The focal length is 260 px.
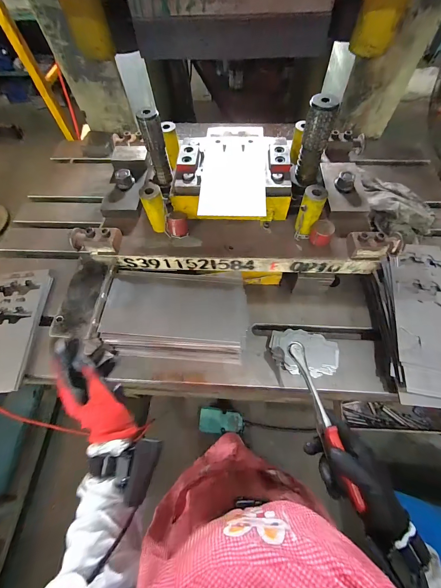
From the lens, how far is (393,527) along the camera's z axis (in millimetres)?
329

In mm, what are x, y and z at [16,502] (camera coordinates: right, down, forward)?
(-866, 874, 1208)

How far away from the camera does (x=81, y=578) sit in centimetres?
30.5

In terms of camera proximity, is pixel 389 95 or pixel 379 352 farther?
pixel 389 95

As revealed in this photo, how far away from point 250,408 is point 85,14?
139.4cm

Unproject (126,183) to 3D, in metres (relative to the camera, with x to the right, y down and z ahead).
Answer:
(-0.210, -0.251, 0.572)

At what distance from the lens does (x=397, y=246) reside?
47.1 cm

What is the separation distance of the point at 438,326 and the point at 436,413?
1.280 ft

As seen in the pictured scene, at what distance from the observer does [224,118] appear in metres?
2.298

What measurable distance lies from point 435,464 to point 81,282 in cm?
160.7

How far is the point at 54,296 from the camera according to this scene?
645mm

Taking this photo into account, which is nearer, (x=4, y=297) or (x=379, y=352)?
(x=379, y=352)

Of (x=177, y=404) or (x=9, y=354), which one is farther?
(x=177, y=404)

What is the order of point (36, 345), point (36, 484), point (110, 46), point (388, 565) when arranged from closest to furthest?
point (110, 46)
point (388, 565)
point (36, 345)
point (36, 484)

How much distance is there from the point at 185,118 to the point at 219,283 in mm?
2037

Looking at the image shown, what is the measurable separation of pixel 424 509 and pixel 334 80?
1.352m

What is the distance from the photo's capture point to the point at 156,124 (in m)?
0.448

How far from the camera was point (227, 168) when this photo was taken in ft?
1.647

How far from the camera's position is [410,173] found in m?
0.837

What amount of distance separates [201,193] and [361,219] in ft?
1.103

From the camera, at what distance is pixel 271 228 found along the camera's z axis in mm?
532

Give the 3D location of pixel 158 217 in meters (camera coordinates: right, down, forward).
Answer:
(-0.119, -0.153, 0.502)

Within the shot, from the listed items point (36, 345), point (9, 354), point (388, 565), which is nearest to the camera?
point (388, 565)
